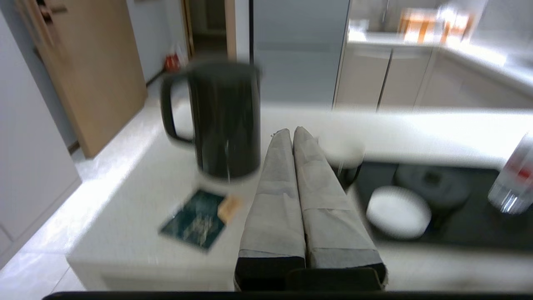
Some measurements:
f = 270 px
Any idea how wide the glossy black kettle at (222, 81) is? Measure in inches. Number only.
7.2
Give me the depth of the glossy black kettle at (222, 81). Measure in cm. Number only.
46.7
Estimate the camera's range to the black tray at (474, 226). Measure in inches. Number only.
19.3
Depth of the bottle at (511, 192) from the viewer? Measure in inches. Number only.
20.0
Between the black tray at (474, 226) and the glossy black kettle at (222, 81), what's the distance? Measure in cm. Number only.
52.8
